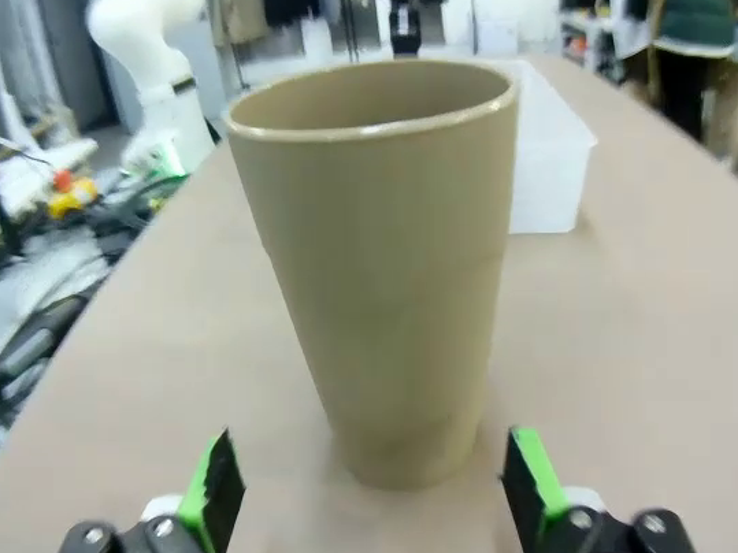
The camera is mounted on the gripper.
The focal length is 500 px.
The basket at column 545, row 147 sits 31.1 centimeters from the camera.
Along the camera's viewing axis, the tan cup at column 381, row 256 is 12.5 centimeters out.
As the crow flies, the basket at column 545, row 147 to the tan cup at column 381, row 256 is 23.3 centimeters.
